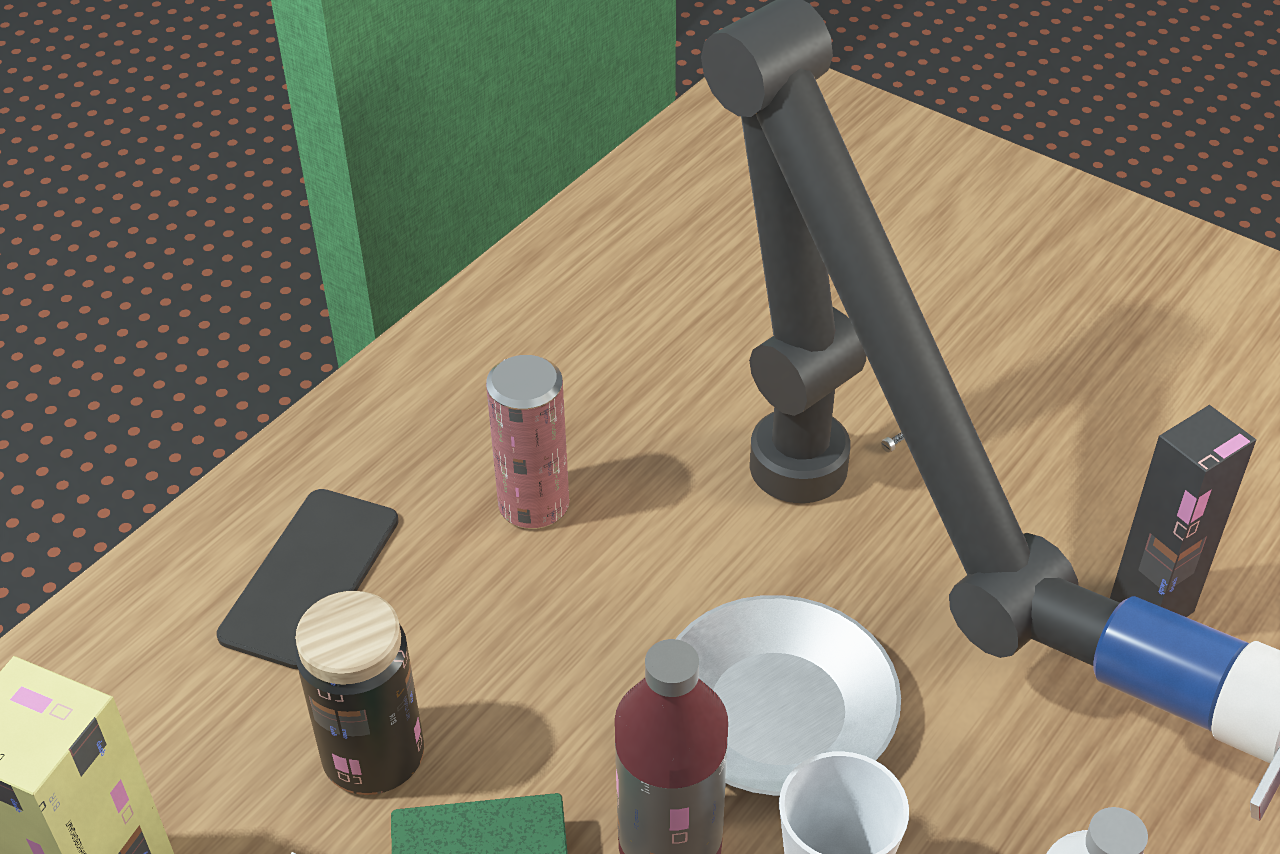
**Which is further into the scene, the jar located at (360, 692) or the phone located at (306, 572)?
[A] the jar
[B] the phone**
B

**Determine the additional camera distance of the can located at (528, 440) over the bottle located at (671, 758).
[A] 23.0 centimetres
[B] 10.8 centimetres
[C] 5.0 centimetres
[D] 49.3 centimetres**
A

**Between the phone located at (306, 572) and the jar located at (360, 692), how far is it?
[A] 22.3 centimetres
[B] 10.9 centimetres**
A

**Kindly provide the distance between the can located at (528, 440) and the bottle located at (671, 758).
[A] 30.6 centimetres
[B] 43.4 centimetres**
A

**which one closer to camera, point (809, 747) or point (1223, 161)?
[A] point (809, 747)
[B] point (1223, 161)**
A

